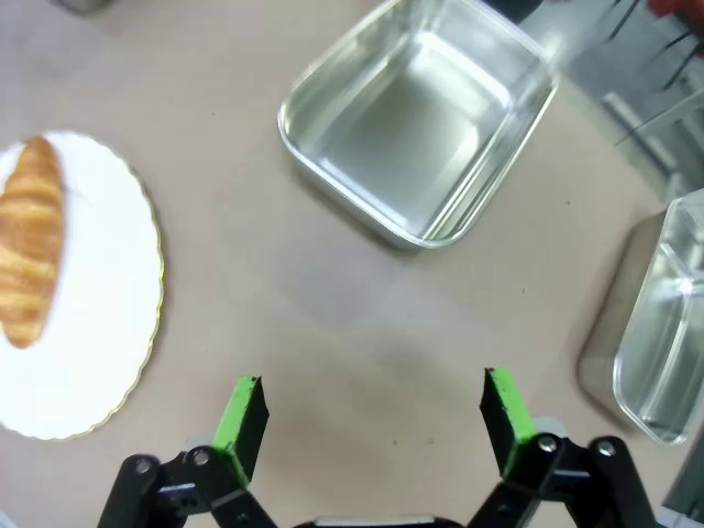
Out of point [37, 347] and point [141, 65], the one further from the camera is point [141, 65].
Comparing how far point [239, 350] and point [562, 21] are from the camera, the nearer is point [239, 350].
The z-distance from the camera to point [53, 413] is 20.7 cm.
